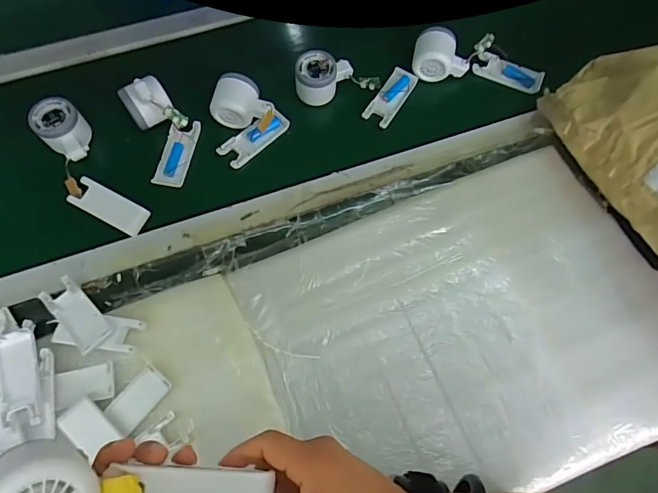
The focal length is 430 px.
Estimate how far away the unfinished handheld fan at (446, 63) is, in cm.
64.9
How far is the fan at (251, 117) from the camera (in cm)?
59.7
